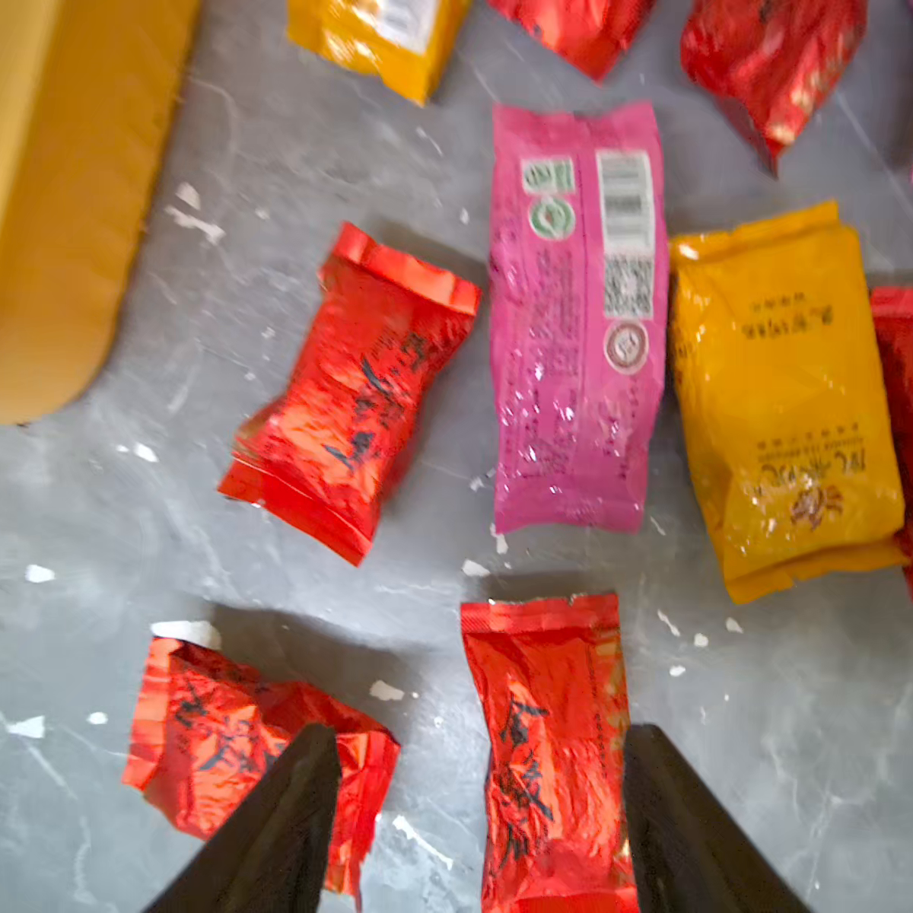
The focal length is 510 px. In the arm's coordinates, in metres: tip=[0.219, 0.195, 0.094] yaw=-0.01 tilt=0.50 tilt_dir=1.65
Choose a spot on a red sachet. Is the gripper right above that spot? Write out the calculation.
Red sachet: at (546, 695)
Spot straight below the gripper: (484, 629)
Offset right in the image ≈ 0.020 m
Offset up in the image ≈ -0.017 m
Image right, in the arm's axes = (cos(yaw), sin(yaw)) = (cos(-0.01), sin(-0.01)) = (1.000, -0.010)
Image up, in the arm's axes = (-sin(yaw), cos(yaw)) = (0.010, 1.000)
Move = offset right · image right + offset up · image up = 0.020 · (1.000, -0.010) + (-0.017) · (0.010, 1.000) = (0.020, -0.017) m
Goal = tip + move = (0.219, 0.195) + (0.020, -0.017) = (0.239, 0.178) m
Distance to move = √(0.020² + (-0.017)²) = 0.026 m
Lined up (within 0.02 m)? 0.026 ≥ 0.02, so no
